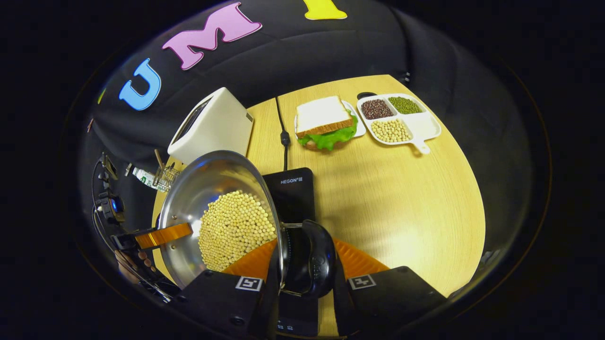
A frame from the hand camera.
Operator: Find the distance between the point at (281, 239) and the camera.
Robot: 10.9 centimeters
Operator: Is the distance from the camera to the point at (235, 78) smaller than the distance from the camera to the point at (335, 155)? Reply YES or NO.
Robot: NO
Operator: Any idea how far the point at (319, 282) is from the point at (235, 78)?
Robot: 71.0 centimeters
Operator: I want to know how far the point at (416, 224) is from the camera.
Robot: 16.1 centimeters
